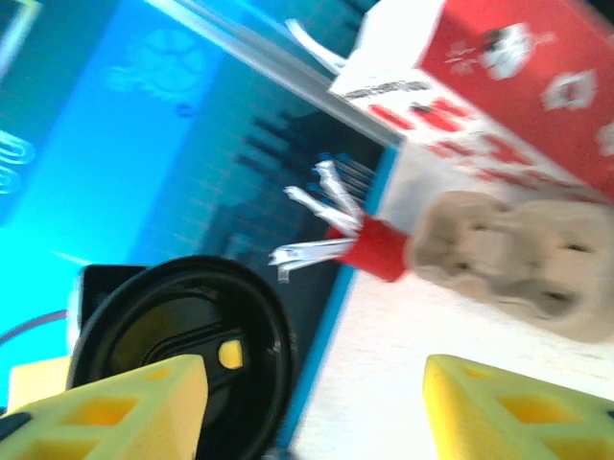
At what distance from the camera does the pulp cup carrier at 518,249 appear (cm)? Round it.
The pulp cup carrier at 518,249 has a depth from the camera of 35 cm.
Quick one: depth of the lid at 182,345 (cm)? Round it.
From the lens, the lid at 182,345 is about 15 cm away.
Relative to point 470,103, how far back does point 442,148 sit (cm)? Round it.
The difference in camera distance, point 442,148 minus point 470,103, is 17 cm.
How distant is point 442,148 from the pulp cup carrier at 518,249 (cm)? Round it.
Between the pulp cup carrier at 518,249 and point 442,148, the distance is 17 cm.
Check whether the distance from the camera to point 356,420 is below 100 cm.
Yep.
